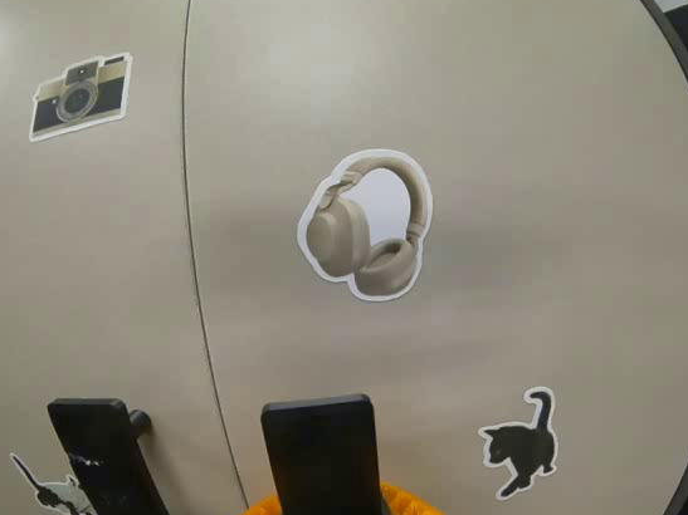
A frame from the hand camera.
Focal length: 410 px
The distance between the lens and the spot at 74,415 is 10.1 centimeters.
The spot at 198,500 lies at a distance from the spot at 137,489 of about 4.8 centimeters.
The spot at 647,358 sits 14.6 centimeters from the camera.
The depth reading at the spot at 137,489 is 10.4 centimeters.
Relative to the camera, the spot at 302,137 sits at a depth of 13.9 centimeters.
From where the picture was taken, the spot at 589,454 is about 14.4 centimeters away.
